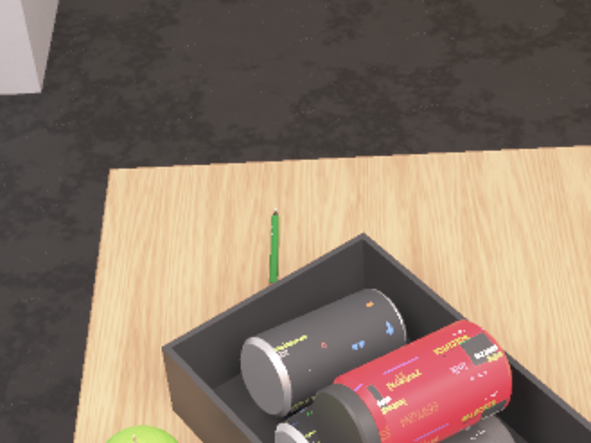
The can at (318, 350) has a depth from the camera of 1.2 m.
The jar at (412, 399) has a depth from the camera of 1.1 m.
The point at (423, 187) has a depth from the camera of 1.5 m.
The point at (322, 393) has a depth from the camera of 1.1 m.
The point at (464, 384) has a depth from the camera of 1.1 m.
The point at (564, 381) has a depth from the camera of 1.3 m.
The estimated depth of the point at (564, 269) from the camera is 1.4 m.
